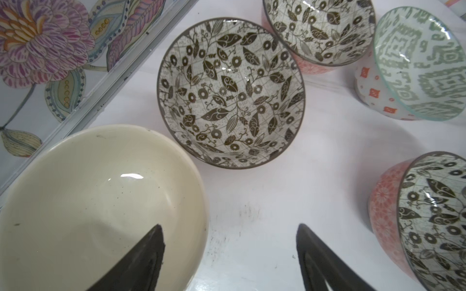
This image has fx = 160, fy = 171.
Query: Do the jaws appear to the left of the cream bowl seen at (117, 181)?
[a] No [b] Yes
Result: [a] No
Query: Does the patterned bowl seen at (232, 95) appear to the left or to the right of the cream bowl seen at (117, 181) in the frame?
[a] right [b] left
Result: [a] right
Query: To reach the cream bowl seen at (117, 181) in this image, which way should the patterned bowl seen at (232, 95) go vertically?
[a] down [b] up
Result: [a] down
